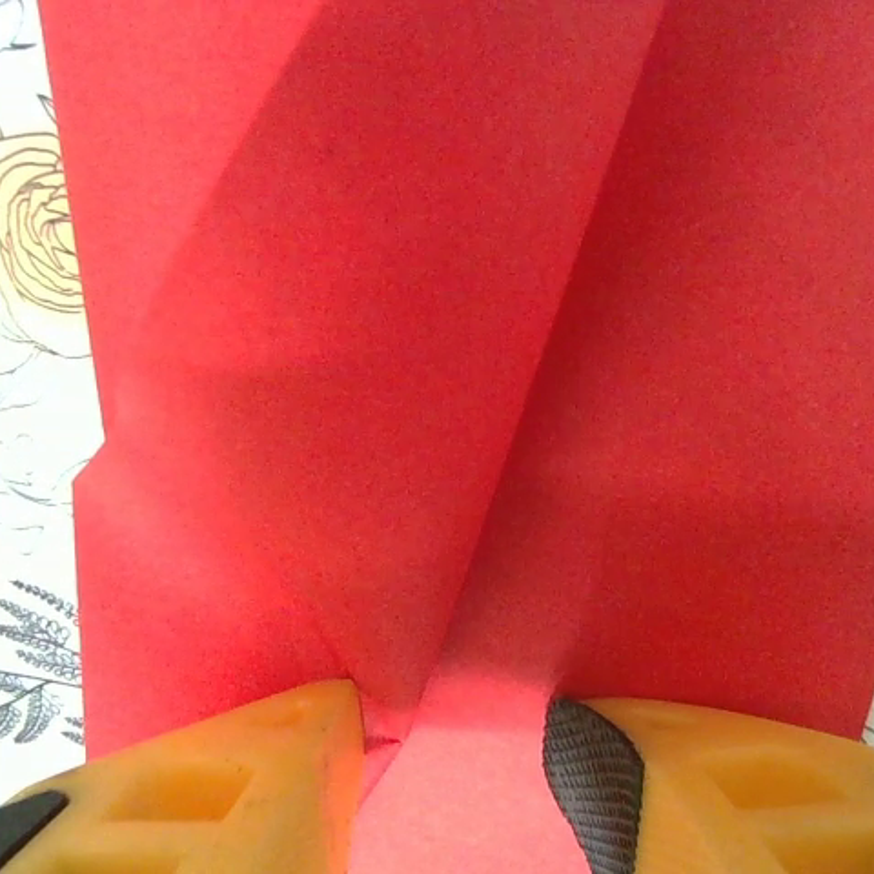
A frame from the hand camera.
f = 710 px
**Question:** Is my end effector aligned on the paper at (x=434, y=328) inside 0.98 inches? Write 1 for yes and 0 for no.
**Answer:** 0

